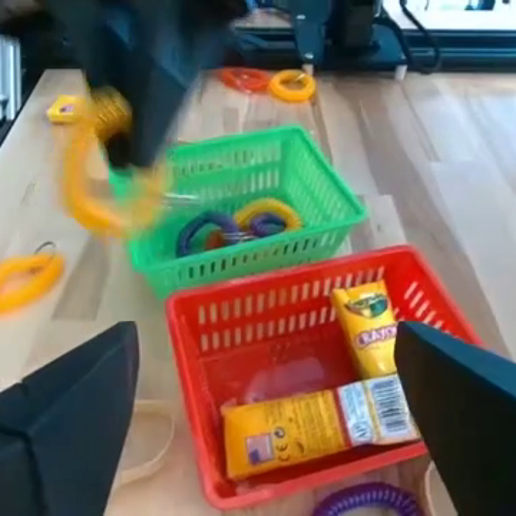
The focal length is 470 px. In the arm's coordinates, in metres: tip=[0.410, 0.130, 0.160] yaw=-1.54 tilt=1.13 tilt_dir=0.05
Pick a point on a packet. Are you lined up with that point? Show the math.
Packet: at (288, 430)
Where the gripper would land, going straight down: (272, 492)
Error right in the image ≈ 0.011 m
Error up in the image ≈ 0.038 m
Image right, in the arm's axes = (cos(yaw), sin(yaw)) = (cos(-1.54), sin(-1.54)) = (0.031, -1.000)
Image up, in the arm's axes = (-sin(yaw), cos(yaw)) = (1.000, 0.031)
Move = error right × image right + error up × image up = 0.011 × (0.031, -1.000) + 0.038 × (1.000, 0.031) = (0.038, -0.010) m
New position = tip + move = (0.410, 0.130) + (0.038, -0.010) = (0.448, 0.120) m
Distance to move = √(0.038² + (-0.010)²) = 0.039 m
Lined up (within 0.02 m)? 0.039 ≥ 0.02, so no
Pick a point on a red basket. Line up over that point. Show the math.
Red basket: at (260, 349)
Where the gripper would land, going straight down: (272, 492)
Error right in the image ≈ -0.001 m
Error up in the image ≈ 0.100 m
Image right, in the arm's axes = (cos(yaw), sin(yaw)) = (cos(-1.54), sin(-1.54)) = (0.031, -1.000)
Image up, in the arm's axes = (-sin(yaw), cos(yaw)) = (1.000, 0.031)
Move = error right × image right + error up × image up = -0.001 × (0.031, -1.000) + 0.100 × (1.000, 0.031) = (0.100, 0.004) m
New position = tip + move = (0.410, 0.130) + (0.100, 0.004) = (0.510, 0.134) m
Distance to move = √(0.100² + 0.004²) = 0.100 m
Lined up to begin with (within 0.02 m)? 0.100 ≥ 0.02, so no
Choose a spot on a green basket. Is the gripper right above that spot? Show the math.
Green basket: at (238, 169)
Where the gripper would land, going straight down: (272, 492)
Error right in the image ≈ -0.012 m
Error up in the image ≈ 0.245 m
Image right, in the arm's axes = (cos(yaw), sin(yaw)) = (cos(-1.54), sin(-1.54)) = (0.031, -1.000)
Image up, in the arm's axes = (-sin(yaw), cos(yaw)) = (1.000, 0.031)
Move = error right × image right + error up × image up = -0.012 × (0.031, -1.000) + 0.245 × (1.000, 0.031) = (0.245, 0.020) m
New position = tip + move = (0.410, 0.130) + (0.245, 0.020) = (0.655, 0.150) m
Distance to move = √(0.245² + 0.020²) = 0.246 m
Lined up (within 0.02 m)? 0.246 ≥ 0.02, so no
